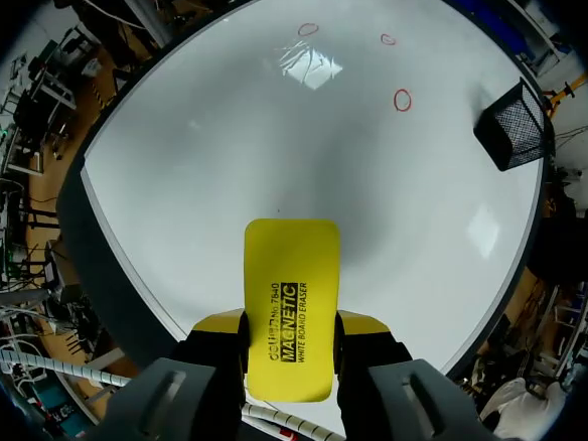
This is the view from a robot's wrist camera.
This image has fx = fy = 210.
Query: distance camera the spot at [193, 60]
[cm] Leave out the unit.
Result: 20.6
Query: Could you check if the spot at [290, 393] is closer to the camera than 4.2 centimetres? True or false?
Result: false
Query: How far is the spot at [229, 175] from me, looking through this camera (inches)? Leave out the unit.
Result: 7.4
